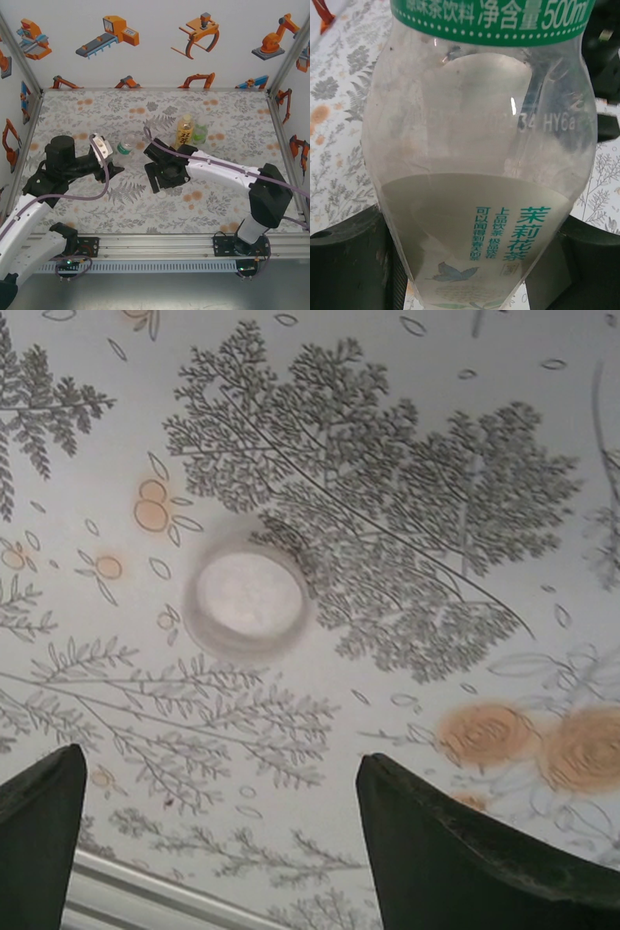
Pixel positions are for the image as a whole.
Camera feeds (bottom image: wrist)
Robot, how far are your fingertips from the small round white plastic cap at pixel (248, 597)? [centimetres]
about 7.5 cm

